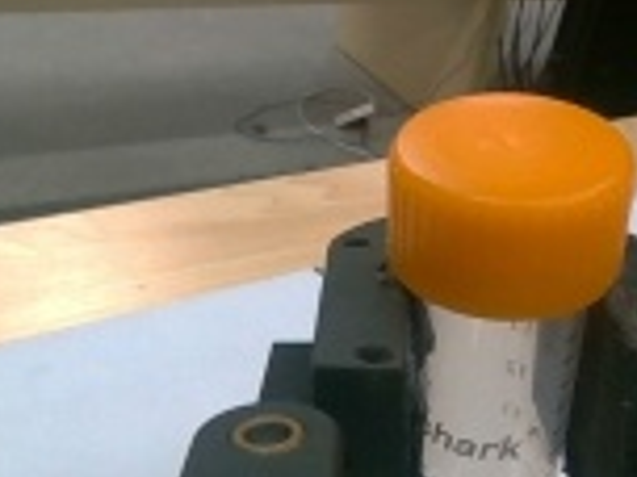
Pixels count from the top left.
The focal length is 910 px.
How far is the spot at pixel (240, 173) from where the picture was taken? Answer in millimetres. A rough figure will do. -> 1754 mm
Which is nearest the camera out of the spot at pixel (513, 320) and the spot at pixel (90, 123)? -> The spot at pixel (513, 320)
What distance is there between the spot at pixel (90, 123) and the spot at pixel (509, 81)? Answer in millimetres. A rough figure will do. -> 848 mm
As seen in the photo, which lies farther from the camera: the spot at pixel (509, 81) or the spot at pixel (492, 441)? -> The spot at pixel (509, 81)
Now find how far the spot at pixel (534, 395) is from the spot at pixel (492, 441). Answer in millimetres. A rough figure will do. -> 7 mm
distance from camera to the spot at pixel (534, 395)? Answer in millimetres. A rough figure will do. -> 88 mm
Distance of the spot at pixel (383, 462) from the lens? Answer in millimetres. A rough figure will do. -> 78 mm
